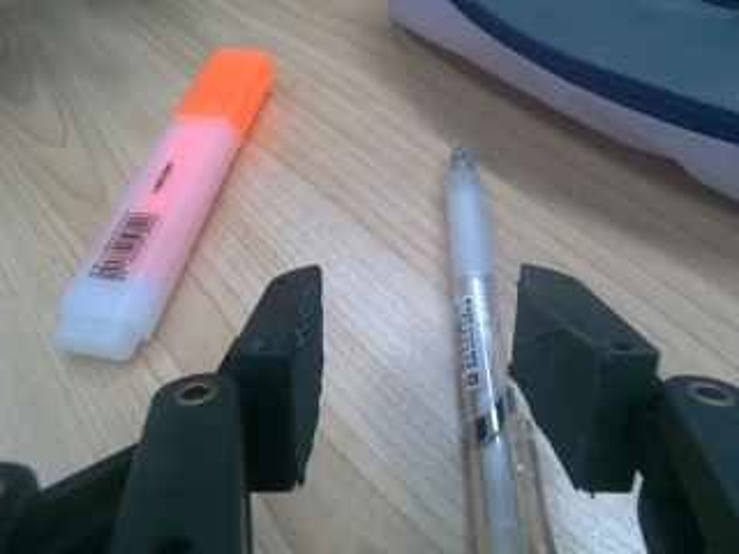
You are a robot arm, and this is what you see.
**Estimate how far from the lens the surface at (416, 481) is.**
0.111 m

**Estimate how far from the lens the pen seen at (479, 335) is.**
0.120 m

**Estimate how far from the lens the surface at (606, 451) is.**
0.072 m

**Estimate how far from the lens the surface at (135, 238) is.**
0.139 m

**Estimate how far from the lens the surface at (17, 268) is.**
0.157 m

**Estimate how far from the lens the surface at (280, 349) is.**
0.071 m

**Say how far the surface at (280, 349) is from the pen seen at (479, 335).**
0.063 m

